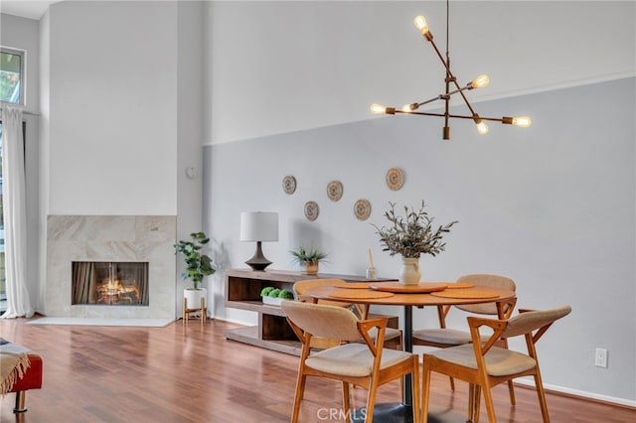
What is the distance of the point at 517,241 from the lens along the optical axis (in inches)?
168

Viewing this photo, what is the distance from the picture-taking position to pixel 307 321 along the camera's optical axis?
8.86 ft

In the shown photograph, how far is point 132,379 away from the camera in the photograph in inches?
164

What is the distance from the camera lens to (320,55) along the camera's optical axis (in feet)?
19.2

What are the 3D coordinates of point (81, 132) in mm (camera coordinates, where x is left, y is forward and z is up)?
(2894, 7070, 969)

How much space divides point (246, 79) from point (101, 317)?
131 inches

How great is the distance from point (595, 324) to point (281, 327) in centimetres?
281

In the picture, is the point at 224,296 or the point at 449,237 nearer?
the point at 449,237

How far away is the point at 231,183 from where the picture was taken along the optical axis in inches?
273

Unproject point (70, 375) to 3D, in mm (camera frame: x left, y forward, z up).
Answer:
(1834, 4266, -1217)

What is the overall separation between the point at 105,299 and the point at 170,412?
409 centimetres

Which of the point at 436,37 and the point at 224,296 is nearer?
the point at 436,37

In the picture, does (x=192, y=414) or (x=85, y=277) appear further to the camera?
(x=85, y=277)

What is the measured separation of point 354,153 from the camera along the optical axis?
5.49m

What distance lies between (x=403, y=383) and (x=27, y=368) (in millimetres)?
2200

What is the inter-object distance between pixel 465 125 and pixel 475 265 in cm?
112

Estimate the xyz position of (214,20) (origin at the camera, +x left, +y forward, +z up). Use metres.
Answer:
(1.30, 7.21, 2.39)

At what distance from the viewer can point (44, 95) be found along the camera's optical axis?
7188 mm

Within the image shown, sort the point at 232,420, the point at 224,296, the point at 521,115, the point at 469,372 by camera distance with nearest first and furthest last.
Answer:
the point at 469,372 → the point at 232,420 → the point at 521,115 → the point at 224,296

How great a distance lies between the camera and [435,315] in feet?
15.5

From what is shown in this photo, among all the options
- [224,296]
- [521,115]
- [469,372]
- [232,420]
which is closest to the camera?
[469,372]

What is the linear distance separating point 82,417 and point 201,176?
4329 millimetres

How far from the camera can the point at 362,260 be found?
537cm
